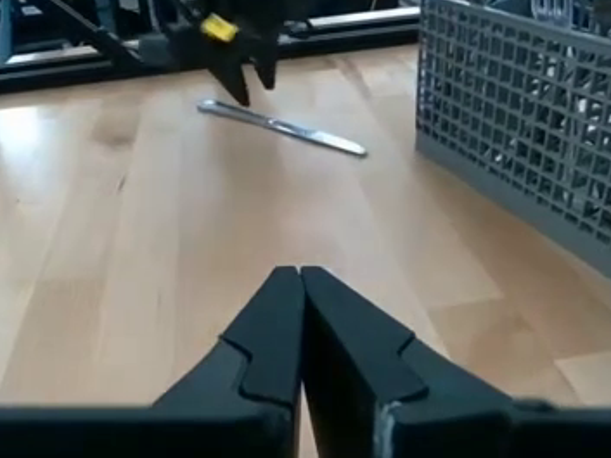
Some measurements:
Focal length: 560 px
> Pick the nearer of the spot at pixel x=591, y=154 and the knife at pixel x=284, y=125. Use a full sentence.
Depth-wise, of the spot at pixel x=591, y=154 and the knife at pixel x=284, y=125, the nearer is the spot at pixel x=591, y=154.
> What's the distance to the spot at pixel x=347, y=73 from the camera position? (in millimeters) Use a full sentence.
Relative to the camera, the spot at pixel x=347, y=73 sits at a depth of 668 mm.
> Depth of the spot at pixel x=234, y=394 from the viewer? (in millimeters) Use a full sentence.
The spot at pixel x=234, y=394 appears at a camera distance of 61 mm.
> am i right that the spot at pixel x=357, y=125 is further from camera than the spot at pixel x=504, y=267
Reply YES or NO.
YES.
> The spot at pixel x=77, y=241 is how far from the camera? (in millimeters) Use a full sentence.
The depth of the spot at pixel x=77, y=241 is 397 mm.
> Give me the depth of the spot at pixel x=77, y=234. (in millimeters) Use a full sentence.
The depth of the spot at pixel x=77, y=234 is 403 mm.
